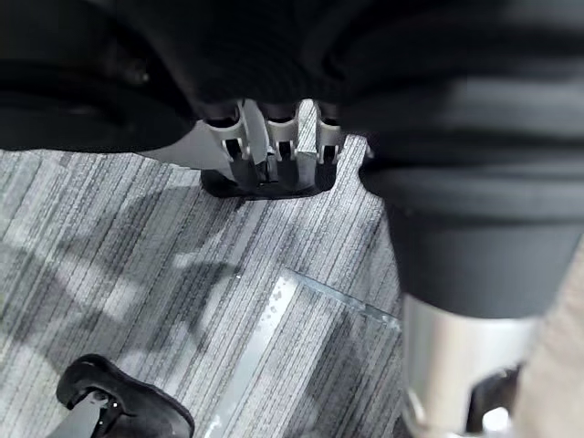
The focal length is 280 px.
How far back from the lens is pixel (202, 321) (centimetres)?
It's about 44 centimeters away.

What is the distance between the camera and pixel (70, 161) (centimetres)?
Maybe 43 centimeters.

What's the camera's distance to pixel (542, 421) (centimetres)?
Depth: 18 centimeters.

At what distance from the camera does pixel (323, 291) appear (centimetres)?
45 centimeters.

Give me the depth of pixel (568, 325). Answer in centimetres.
That's 20 centimeters.

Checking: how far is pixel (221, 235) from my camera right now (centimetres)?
I'd estimate 44 centimeters.

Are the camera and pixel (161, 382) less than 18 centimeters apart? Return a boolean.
False

